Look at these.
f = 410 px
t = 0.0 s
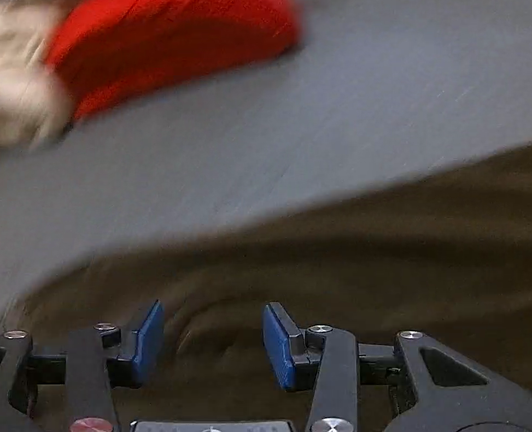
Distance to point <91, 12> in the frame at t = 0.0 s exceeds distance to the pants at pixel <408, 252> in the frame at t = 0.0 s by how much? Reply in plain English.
Compared with the pants at pixel <408, 252> in the frame at t = 0.0 s, point <91, 12> in the frame at t = 0.0 s is farther from the lens by 16 inches.
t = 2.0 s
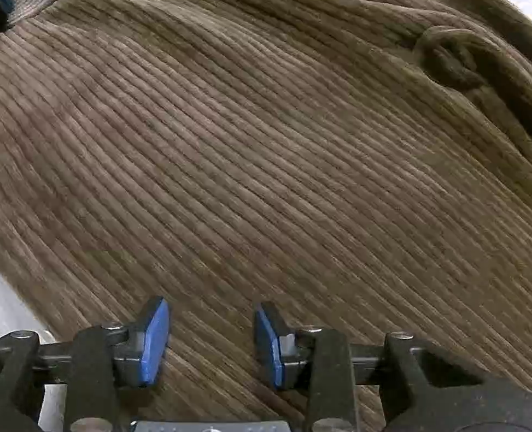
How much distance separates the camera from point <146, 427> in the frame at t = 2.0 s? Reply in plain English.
The range from the camera to point <146, 427> in the frame at t = 2.0 s is 2 inches.
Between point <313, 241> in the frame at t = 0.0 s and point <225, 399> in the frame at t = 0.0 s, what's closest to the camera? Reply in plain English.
Between point <225, 399> in the frame at t = 0.0 s and point <313, 241> in the frame at t = 0.0 s, the nearer to the camera turns out to be point <225, 399> in the frame at t = 0.0 s.
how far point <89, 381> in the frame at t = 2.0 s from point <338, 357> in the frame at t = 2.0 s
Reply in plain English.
The estimated distance from point <338, 357> in the frame at t = 2.0 s to point <89, 381> in the frame at t = 2.0 s is 2 inches.
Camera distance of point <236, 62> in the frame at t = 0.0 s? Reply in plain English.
In camera coordinates, point <236, 62> in the frame at t = 0.0 s has a depth of 34 inches.
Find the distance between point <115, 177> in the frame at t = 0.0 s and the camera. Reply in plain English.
Seen from the camera, point <115, 177> in the frame at t = 0.0 s lies at a depth of 28 inches.
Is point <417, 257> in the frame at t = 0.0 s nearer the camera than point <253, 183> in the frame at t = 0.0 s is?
yes
